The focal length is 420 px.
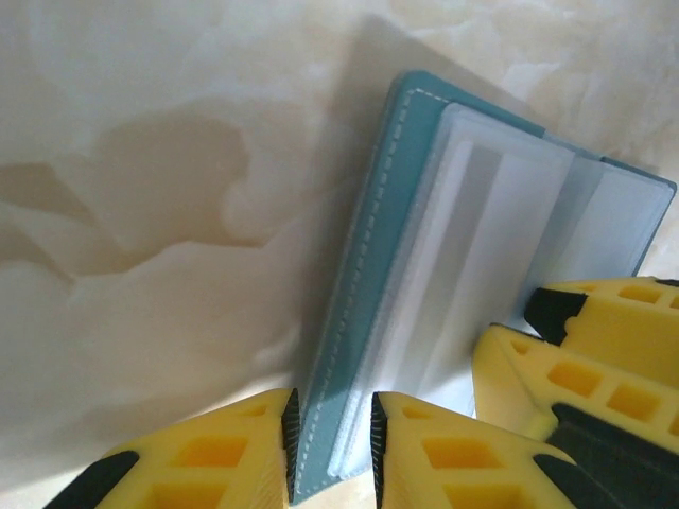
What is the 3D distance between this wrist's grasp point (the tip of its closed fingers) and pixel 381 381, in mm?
16

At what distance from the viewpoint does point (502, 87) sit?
105mm

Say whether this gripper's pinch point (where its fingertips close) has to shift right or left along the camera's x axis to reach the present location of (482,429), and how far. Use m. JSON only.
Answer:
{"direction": "right", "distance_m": 0.025}

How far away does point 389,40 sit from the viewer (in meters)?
0.08

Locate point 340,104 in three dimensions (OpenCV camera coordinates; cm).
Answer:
(0.2, -3.1, 8.4)

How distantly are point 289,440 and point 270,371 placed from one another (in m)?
0.02

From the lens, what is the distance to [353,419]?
0.10m

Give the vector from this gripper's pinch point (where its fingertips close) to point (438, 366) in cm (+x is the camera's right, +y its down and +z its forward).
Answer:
(2.9, -0.4, 2.3)

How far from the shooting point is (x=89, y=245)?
70 mm

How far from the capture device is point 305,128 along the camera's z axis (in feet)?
0.27

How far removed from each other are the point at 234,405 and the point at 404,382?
48mm

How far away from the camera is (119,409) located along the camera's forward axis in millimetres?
84

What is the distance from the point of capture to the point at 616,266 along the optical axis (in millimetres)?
170

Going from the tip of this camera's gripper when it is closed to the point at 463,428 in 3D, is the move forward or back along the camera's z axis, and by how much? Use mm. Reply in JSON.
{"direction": "back", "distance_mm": 22}

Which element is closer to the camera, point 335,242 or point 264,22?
point 264,22

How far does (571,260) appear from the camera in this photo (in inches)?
5.68

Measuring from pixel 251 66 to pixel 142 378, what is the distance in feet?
0.21

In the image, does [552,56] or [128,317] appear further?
[552,56]

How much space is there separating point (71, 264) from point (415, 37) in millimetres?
79

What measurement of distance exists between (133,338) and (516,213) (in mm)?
95

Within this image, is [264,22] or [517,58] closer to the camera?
[264,22]

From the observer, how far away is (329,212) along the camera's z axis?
92mm

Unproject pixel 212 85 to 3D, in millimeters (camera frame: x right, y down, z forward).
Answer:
(-20, -29, 70)

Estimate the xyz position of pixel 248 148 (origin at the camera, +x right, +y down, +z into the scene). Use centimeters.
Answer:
(-1.6, -2.0, 7.8)

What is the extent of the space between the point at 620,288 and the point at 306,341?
10.2 cm
